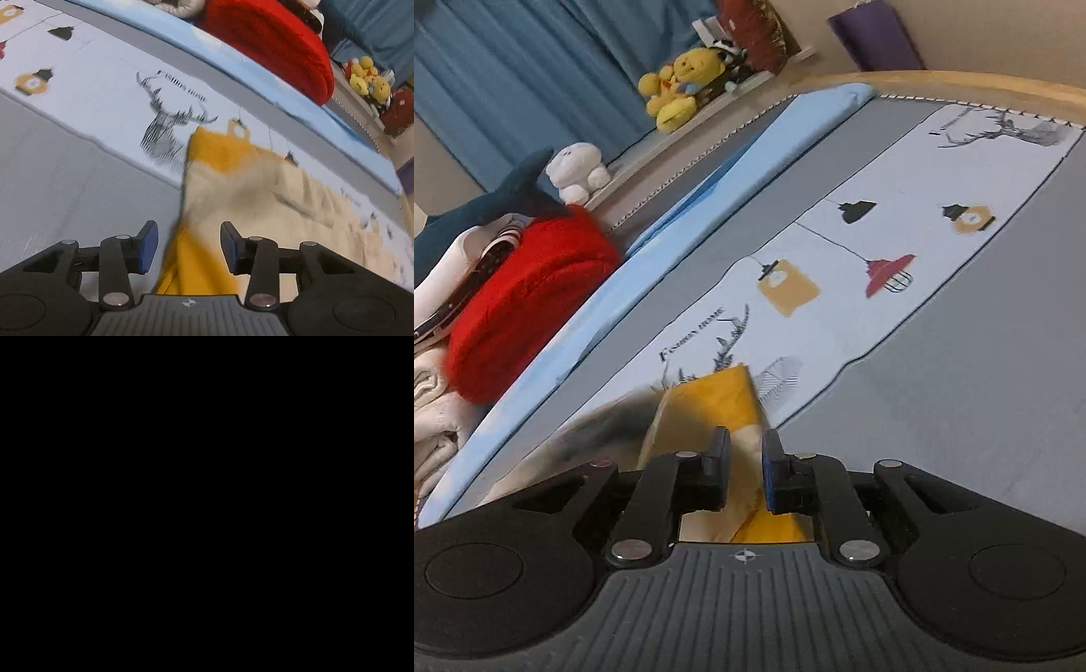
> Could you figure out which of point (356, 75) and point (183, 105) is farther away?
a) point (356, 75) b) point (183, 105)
a)
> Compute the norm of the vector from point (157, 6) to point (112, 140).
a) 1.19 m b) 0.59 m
b)
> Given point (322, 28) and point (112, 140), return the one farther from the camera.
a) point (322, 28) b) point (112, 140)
a)
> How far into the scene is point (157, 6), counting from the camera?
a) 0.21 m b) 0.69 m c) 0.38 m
b)
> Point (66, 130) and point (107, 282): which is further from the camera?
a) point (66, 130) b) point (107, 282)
a)
